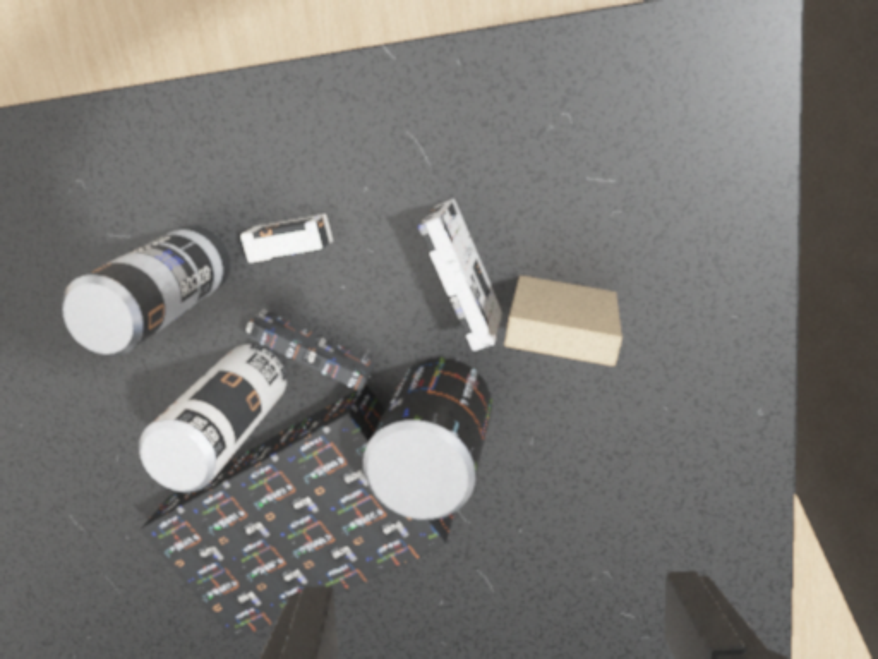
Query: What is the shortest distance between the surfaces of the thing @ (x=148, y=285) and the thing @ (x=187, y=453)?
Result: 2 in
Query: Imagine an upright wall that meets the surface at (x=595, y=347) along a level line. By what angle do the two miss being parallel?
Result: 90°
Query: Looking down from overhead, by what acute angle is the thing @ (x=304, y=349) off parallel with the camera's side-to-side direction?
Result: 24°
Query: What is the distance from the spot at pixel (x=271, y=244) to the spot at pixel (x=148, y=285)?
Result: 4 in
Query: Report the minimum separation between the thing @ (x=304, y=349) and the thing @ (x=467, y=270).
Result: 4 in
